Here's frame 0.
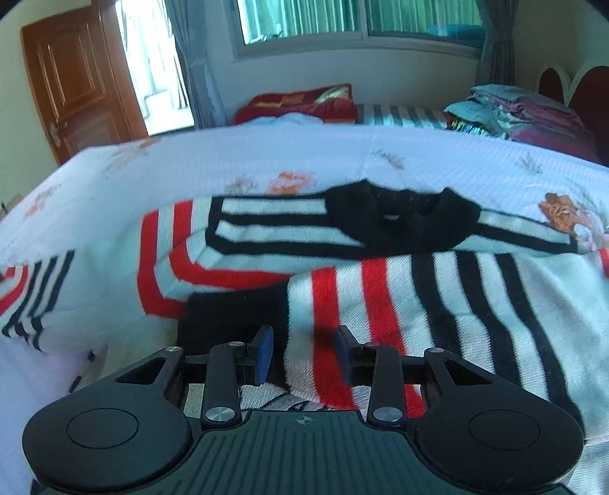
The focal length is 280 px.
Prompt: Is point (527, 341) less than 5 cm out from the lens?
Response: Nope.

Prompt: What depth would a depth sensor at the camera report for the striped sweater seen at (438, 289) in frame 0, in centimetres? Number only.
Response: 17.9

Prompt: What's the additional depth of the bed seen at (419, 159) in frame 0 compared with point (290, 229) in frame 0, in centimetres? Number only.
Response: 8.5

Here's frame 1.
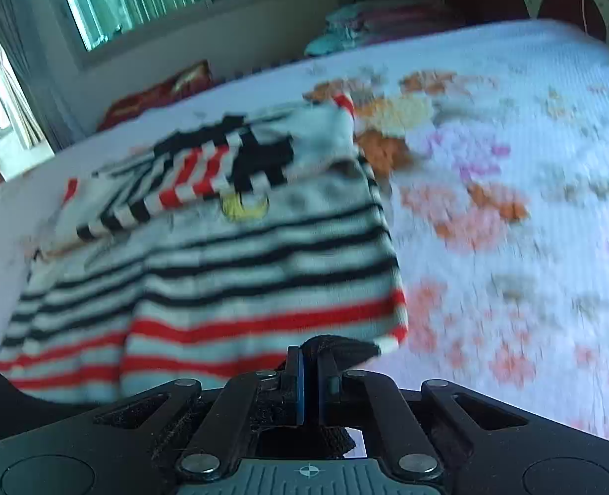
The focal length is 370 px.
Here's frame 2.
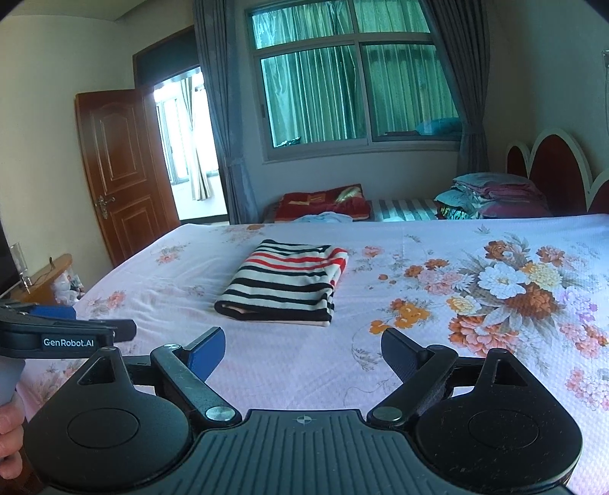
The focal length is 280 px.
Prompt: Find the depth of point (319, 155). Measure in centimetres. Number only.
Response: 212.9

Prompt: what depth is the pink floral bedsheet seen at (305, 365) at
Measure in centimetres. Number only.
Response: 39.8

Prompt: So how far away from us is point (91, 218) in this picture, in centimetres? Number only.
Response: 189.3

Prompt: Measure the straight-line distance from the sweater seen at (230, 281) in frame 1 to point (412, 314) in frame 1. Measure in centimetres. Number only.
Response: 15.1

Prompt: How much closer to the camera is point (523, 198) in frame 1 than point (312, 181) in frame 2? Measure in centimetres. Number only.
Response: 190.0

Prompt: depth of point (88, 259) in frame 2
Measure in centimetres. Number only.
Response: 188.5

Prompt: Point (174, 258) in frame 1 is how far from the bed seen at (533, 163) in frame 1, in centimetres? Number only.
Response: 38.6

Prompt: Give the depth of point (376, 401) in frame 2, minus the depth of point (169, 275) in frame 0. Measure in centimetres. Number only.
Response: 9.1

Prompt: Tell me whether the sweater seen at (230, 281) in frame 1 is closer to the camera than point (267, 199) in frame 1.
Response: Yep.

